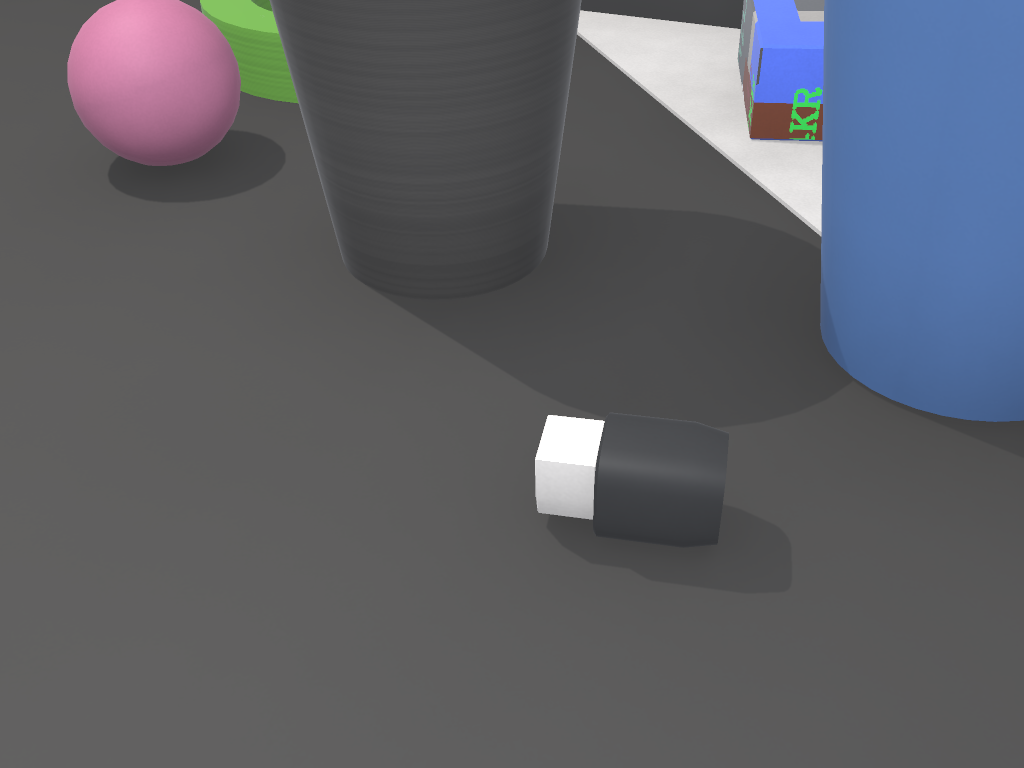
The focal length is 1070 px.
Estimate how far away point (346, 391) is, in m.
0.238
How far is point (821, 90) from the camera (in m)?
0.324
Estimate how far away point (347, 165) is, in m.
0.248
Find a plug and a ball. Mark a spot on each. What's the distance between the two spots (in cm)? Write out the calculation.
Plug: pixel (635, 477), depth ≈ 18.7 cm
Ball: pixel (154, 81), depth ≈ 30.0 cm
Offset across the image ≈ 15.8 cm
Depth offset = 30.0 − 18.7 = 11.3 cm
Straight-line distance = √(offset across the image² + depth offset²) = √(15.8² + 11.3²) = 19.4 cm
